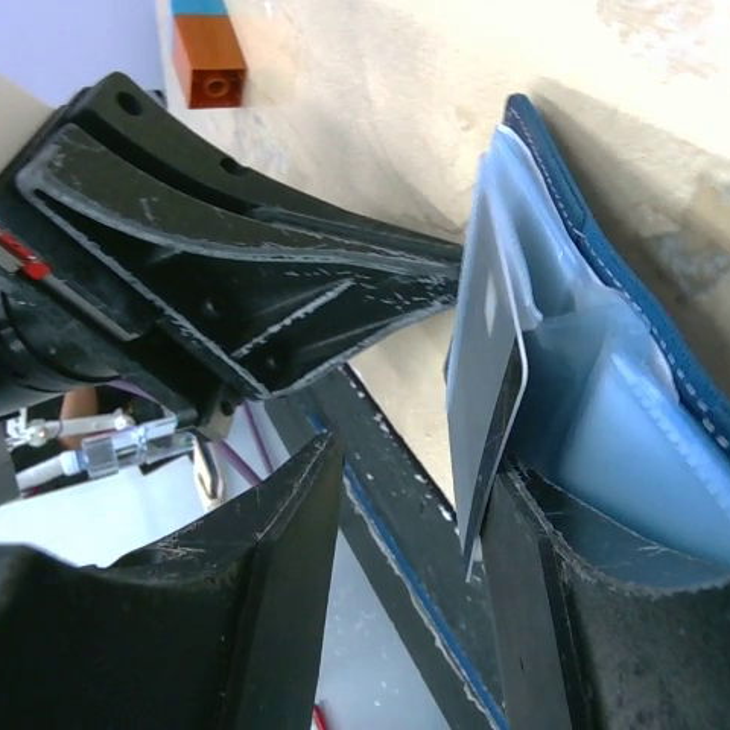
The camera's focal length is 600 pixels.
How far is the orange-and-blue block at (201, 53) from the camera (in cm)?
33.9
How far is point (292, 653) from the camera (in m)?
0.092
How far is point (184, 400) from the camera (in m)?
0.193
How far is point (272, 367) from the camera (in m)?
0.200
